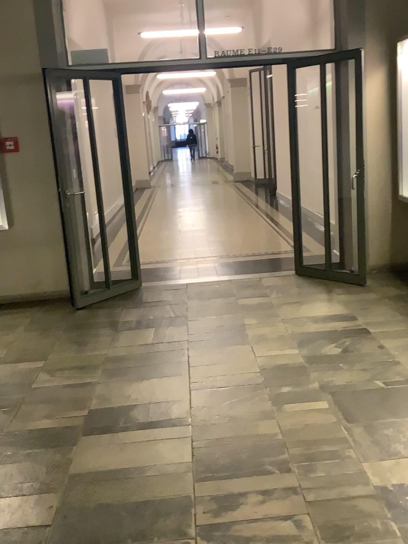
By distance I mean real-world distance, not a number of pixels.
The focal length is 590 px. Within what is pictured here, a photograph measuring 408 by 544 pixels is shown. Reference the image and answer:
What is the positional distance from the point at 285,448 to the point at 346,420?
1.35ft

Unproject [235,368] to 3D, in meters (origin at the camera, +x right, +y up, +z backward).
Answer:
(0.21, -0.62, -3.85)

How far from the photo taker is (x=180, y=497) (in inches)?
101

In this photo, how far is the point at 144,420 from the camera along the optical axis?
10.6ft

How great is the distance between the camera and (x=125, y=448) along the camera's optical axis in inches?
117

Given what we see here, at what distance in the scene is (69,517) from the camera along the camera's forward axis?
2.50m

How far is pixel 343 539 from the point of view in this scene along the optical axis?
2224 millimetres

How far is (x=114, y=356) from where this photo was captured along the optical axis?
418 cm

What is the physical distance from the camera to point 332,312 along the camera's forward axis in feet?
15.7

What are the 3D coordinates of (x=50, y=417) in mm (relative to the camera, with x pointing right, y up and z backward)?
(-855, -810, -3354)

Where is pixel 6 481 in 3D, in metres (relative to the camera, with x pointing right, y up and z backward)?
(-0.91, -0.96, -2.79)

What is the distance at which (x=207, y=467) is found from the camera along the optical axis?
2759 millimetres

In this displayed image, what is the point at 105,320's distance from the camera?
4.97 meters
